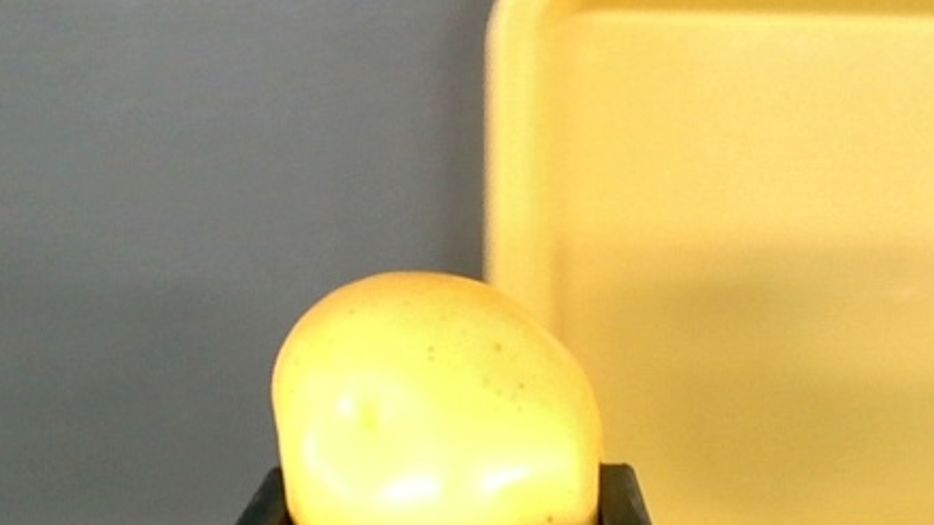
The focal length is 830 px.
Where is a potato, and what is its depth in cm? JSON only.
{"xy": [438, 457], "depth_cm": 12.3}
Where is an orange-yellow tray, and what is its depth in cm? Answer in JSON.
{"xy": [840, 286], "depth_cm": 32.9}
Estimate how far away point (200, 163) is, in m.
0.314
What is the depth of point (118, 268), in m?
0.319
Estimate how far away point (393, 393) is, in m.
0.127
